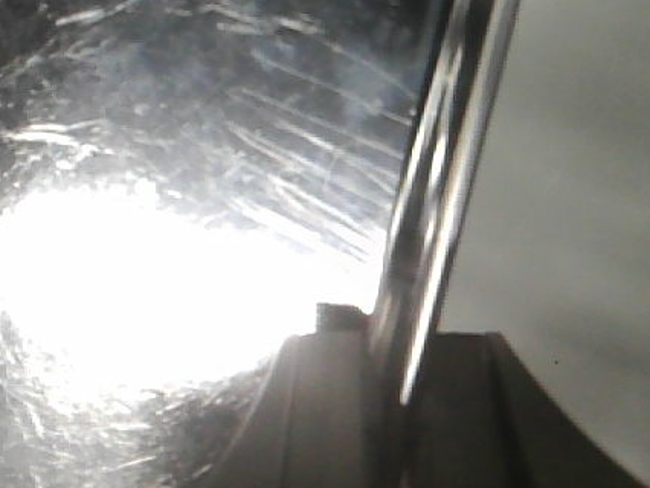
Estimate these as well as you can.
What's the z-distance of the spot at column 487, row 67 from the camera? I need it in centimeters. 16.1 cm
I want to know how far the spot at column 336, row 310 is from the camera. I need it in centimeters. 13.9 cm
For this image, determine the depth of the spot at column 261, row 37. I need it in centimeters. 15.3 cm
